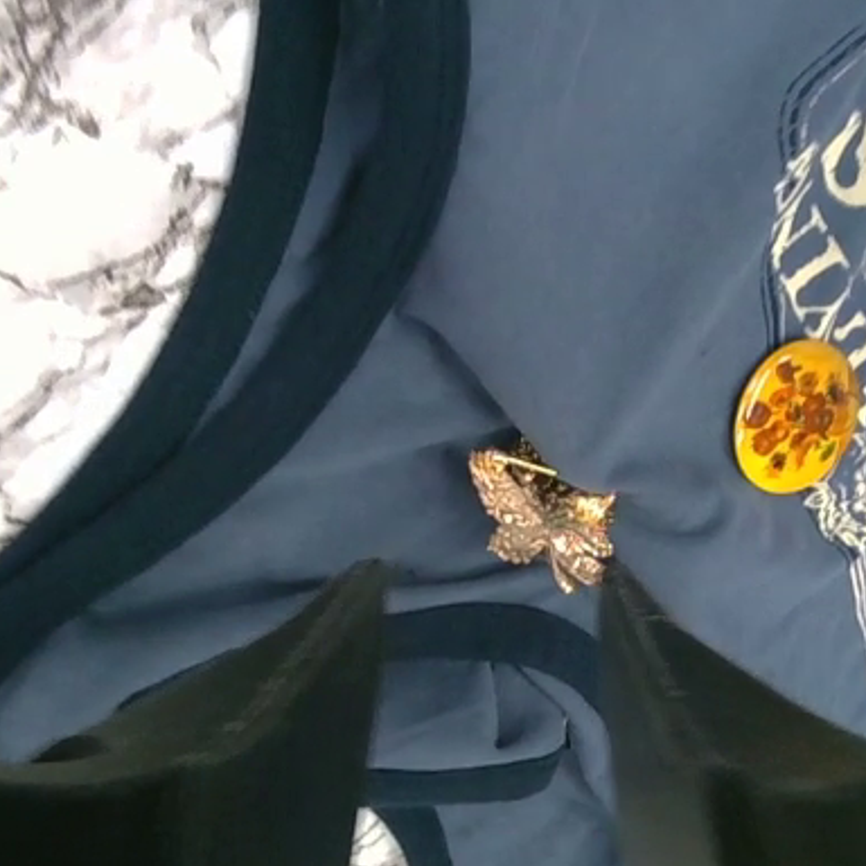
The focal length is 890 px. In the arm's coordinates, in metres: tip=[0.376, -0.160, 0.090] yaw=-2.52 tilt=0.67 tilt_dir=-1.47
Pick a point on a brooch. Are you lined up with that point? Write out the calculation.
Brooch: pixel (542, 517)
Going straight down, the gripper lands at: (398, 472)
Error right in the picture ≈ 0.029 m
Error up in the picture ≈ -0.010 m
Picture right, in the arm's axes = (cos(yaw), sin(yaw)) = (cos(-2.52), sin(-2.52)) = (-0.813, -0.582)
Picture up, in the arm's axes = (-sin(yaw), cos(yaw)) = (0.582, -0.813)
Move = error right × picture right + error up × picture up = 0.029 × (-0.813, -0.582) + (-0.010) × (0.582, -0.813) = (-0.029, -0.009) m
Goal = tip + move = (0.376, -0.160) + (-0.029, -0.009) = (0.347, -0.169) m
Length of the move = √((-0.029)² + (-0.009)²) = 0.030 m
Lined up (within 0.02 m)? 0.030 ≥ 0.02, so no
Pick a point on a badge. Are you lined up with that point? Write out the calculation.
Badge: pixel (794, 413)
Going straight down, the gripper lands at: (398, 472)
Error right in the picture ≈ 0.111 m
Error up in the picture ≈ 0.004 m
Picture right, in the arm's axes = (cos(yaw), sin(yaw)) = (cos(-2.52), sin(-2.52)) = (-0.813, -0.582)
Picture up, in the arm's axes = (-sin(yaw), cos(yaw)) = (0.582, -0.813)
Move = error right × picture right + error up × picture up = 0.111 × (-0.813, -0.582) + 0.004 × (0.582, -0.813) = (-0.088, -0.068) m
Goal = tip + move = (0.376, -0.160) + (-0.088, -0.068) = (0.288, -0.228) m
Length of the move = √((-0.088)² + (-0.068)²) = 0.111 m
Lined up (within 0.02 m)? 0.111 ≥ 0.02, so no
